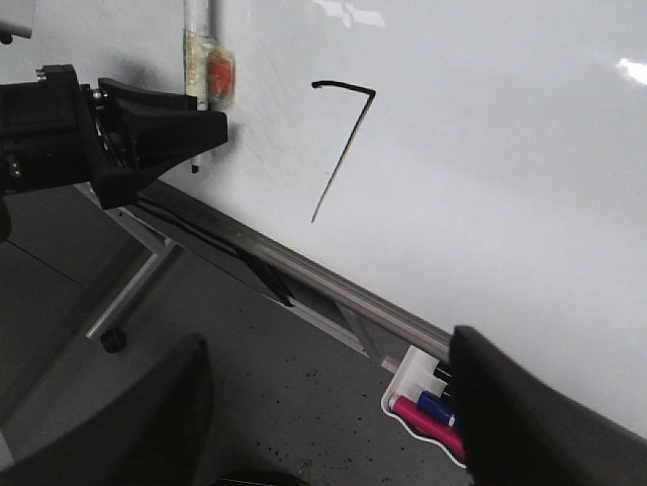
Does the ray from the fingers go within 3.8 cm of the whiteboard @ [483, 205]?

No

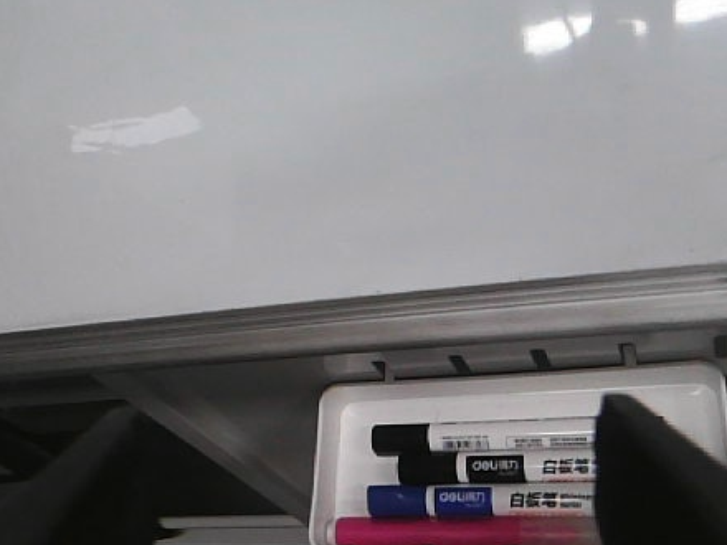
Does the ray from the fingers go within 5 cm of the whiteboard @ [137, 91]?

No

